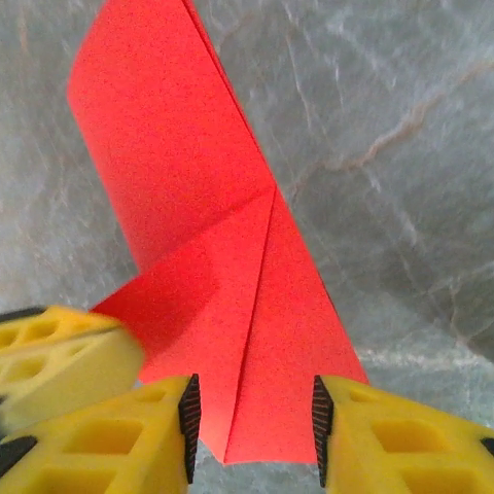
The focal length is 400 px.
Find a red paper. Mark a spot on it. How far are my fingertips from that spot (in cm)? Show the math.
Where the fingertips would meet: at (257, 394), depth: about 9.3 cm
Red paper: at (227, 304), depth: about 15.2 cm
Forward = object depth - fingertip depth = 15.2 - 9.3 = 5.9 cm
Right of the fingertips: about -1.1 cm
Down from the fingertips: about -1.2 cm
Total distance = sqrt(forward^2 + right^2 + down^2) = sqrt(5.9^2 + (-1.1)^2 + (-1.2)^2) = 6.1 cm
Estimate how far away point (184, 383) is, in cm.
8.4
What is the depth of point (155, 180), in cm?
17.0
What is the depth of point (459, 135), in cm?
8.8
